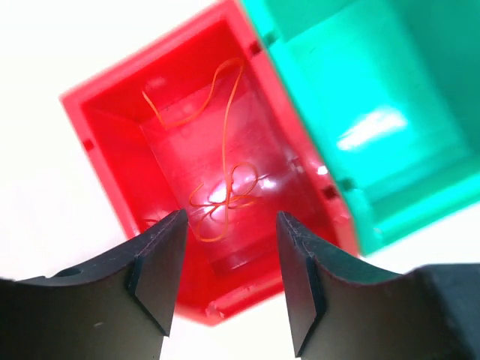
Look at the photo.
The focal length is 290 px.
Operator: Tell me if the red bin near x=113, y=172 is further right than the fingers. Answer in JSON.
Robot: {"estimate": false}
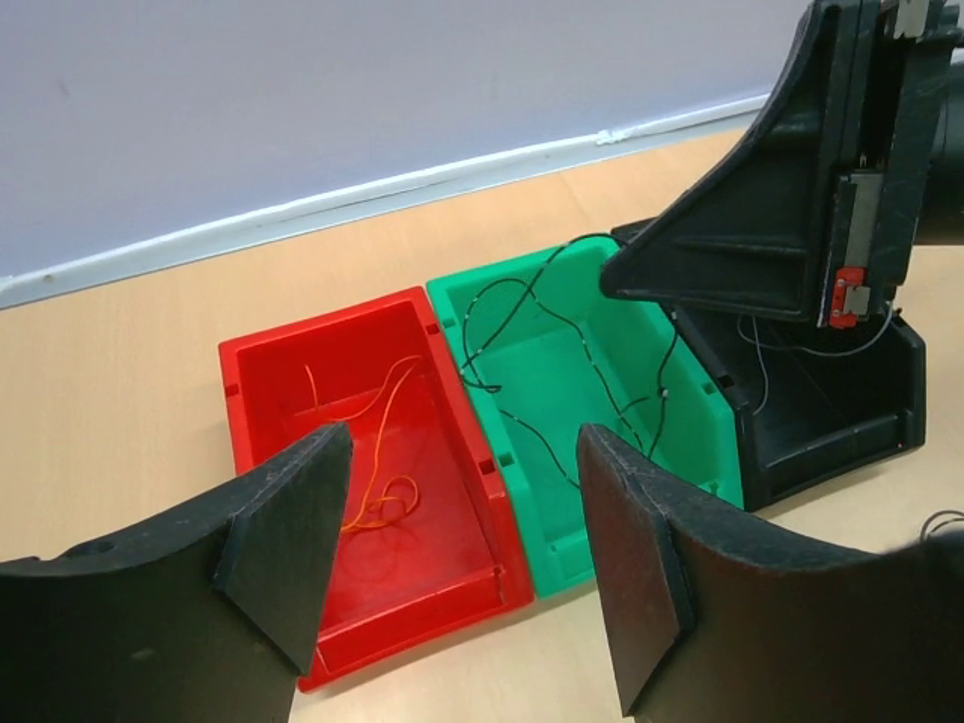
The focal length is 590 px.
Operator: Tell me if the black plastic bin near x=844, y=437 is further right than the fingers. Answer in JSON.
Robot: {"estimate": true}
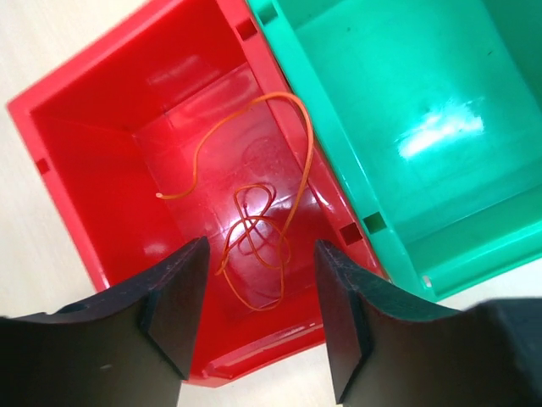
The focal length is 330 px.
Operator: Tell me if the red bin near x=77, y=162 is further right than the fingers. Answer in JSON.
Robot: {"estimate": false}
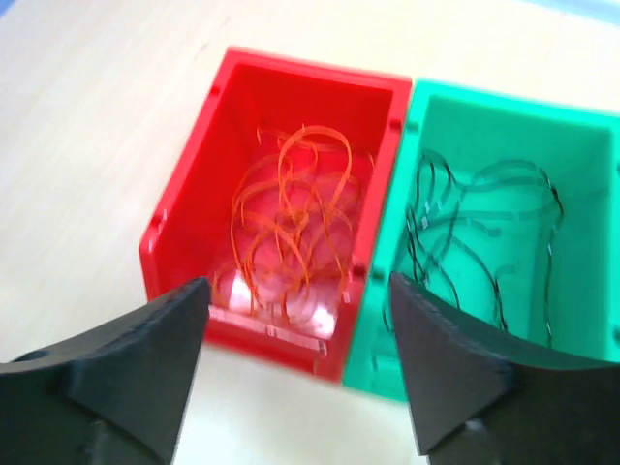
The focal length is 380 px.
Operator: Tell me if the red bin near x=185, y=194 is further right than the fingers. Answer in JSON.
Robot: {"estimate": false}
